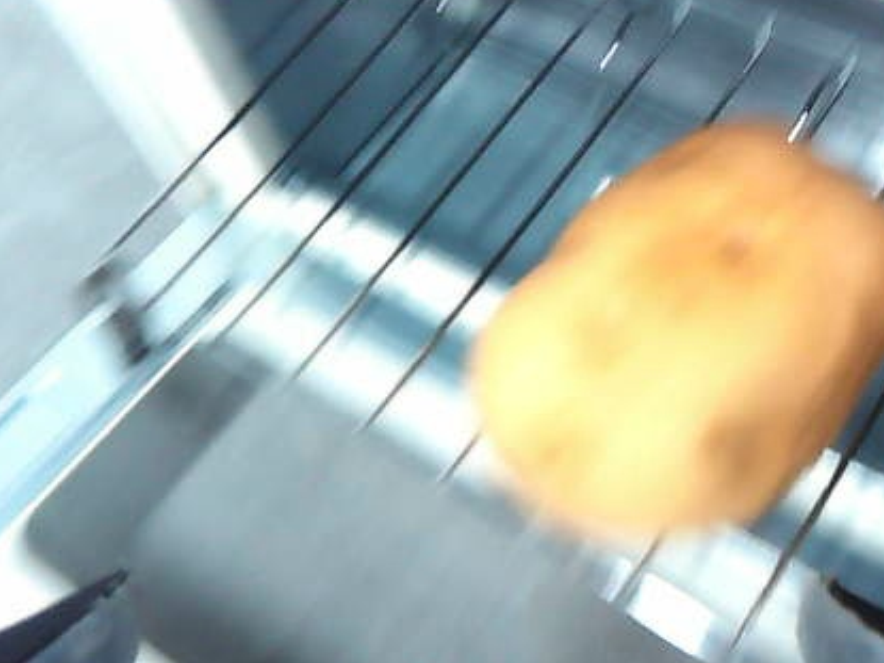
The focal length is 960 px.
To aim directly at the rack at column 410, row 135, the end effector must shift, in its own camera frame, up.
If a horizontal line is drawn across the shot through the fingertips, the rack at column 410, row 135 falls above it.
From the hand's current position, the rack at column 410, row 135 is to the left.
